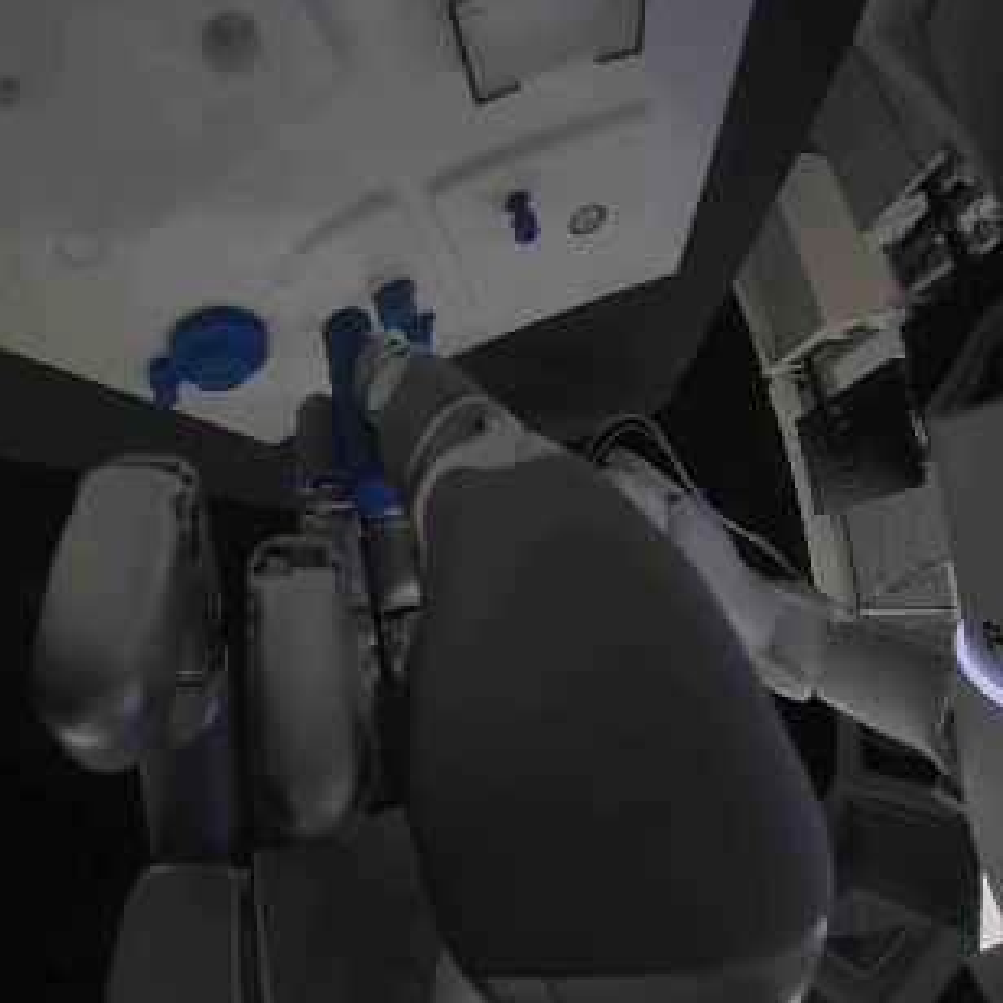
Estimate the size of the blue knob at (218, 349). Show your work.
True size ≈ 4.4 cm
Edge pixels: (218, 307), (218, 392)
Size in the image = 392 - 307 = 85 px
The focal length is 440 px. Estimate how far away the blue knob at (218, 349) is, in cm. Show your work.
Depth = focal length · true size / size in the image = 440 · 4.4 / 85 = 22.8 cm
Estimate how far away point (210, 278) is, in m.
0.184
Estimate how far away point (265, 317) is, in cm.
22.7
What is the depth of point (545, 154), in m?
0.174
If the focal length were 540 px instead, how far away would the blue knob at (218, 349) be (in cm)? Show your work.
Depth = focal length · true size / size in the image = 540 · 4.4 / 85 = 28.0 cm
